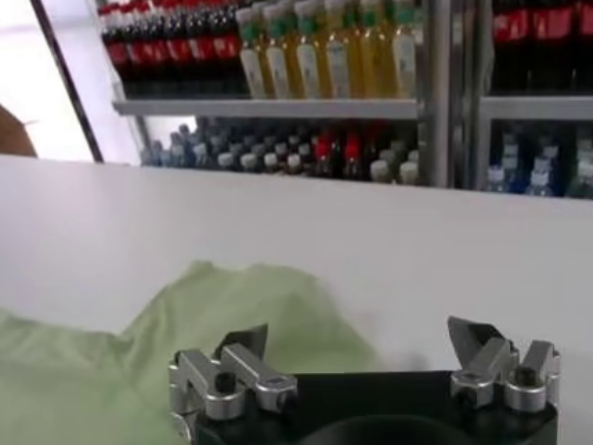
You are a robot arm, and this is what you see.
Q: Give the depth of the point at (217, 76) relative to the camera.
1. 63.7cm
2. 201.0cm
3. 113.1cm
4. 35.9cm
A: 3.
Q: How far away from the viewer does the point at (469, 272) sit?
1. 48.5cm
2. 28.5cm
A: 2.
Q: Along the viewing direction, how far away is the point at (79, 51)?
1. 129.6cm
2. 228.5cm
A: 2.
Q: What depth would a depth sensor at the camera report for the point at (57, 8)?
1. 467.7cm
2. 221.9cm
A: 2.
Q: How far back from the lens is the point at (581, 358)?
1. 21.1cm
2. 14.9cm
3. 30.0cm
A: 1.
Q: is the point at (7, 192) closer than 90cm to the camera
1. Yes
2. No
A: 1.
